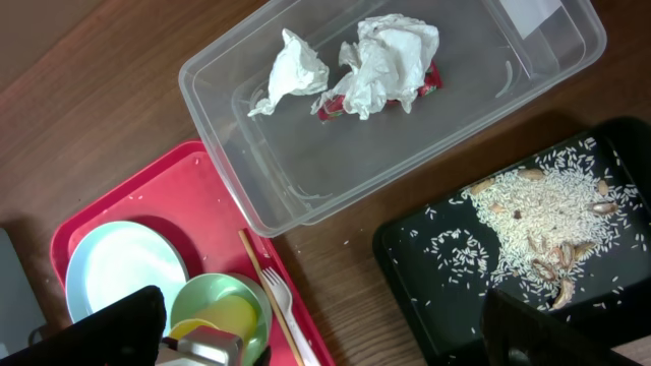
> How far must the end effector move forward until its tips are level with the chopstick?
approximately 265 millimetres
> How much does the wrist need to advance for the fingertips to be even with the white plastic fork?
approximately 227 millimetres
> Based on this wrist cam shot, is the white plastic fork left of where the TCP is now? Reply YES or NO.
YES
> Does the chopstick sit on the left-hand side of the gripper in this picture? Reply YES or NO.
YES
